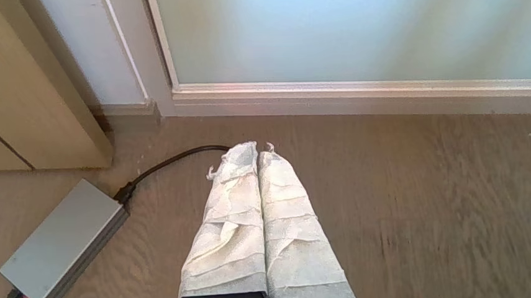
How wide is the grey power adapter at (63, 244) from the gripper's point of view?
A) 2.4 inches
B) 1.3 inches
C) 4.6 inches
C) 4.6 inches

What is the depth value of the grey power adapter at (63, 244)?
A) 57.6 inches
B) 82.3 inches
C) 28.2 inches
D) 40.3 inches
C) 28.2 inches

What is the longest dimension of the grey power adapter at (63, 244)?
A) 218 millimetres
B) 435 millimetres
A) 218 millimetres

